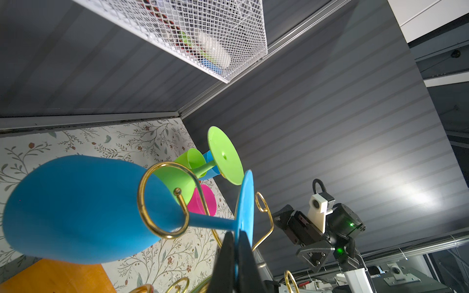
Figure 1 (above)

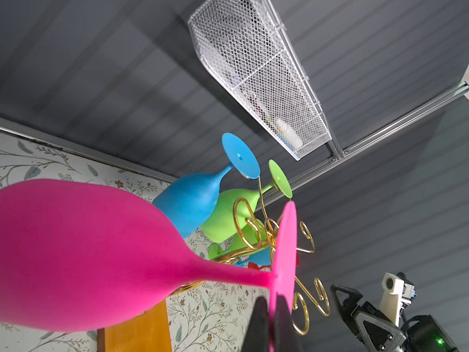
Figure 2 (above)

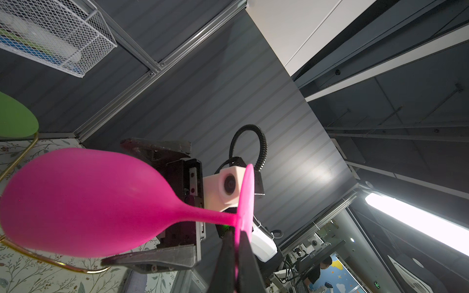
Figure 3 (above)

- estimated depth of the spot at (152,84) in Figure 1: 48.4 cm.
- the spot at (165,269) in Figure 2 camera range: 12.5 cm.
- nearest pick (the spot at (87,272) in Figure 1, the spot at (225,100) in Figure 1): The spot at (87,272) in Figure 1.
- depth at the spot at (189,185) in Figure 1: 22.2 cm.
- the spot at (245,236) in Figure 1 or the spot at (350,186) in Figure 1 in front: The spot at (245,236) in Figure 1.
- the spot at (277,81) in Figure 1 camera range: 73.5 cm.
